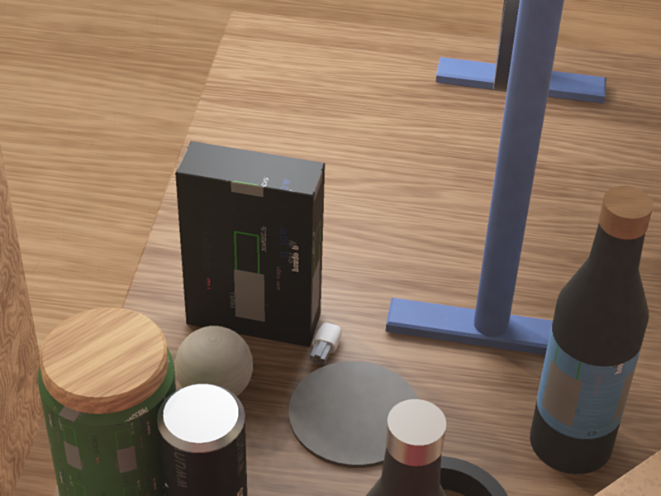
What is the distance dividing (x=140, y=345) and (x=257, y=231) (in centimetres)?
16.2

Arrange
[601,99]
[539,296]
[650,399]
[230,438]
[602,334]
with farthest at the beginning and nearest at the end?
[601,99] > [539,296] > [650,399] > [602,334] > [230,438]

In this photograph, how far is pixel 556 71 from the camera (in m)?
1.27

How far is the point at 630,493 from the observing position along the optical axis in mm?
813

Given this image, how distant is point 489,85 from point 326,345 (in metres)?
0.37

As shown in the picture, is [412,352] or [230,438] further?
[412,352]

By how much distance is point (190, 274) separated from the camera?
1.00m

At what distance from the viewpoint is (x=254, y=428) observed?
0.97 metres

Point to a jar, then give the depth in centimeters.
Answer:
(106, 402), 79.3 centimeters

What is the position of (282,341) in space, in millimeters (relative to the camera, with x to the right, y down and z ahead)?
(-37, 72, 1026)

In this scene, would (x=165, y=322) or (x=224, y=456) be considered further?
(x=165, y=322)

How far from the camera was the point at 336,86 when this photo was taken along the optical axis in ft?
4.16

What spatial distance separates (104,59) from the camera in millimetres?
2469

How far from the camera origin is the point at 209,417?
0.80 m

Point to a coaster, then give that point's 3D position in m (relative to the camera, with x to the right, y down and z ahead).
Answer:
[346,412], at (0.012, 0.120, 0.974)

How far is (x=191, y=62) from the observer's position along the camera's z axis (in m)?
2.47

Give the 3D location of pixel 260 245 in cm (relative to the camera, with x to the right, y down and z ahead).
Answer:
(-5.0, -0.2, 96.1)

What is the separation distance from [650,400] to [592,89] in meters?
0.37

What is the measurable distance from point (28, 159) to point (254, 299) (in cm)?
134.5
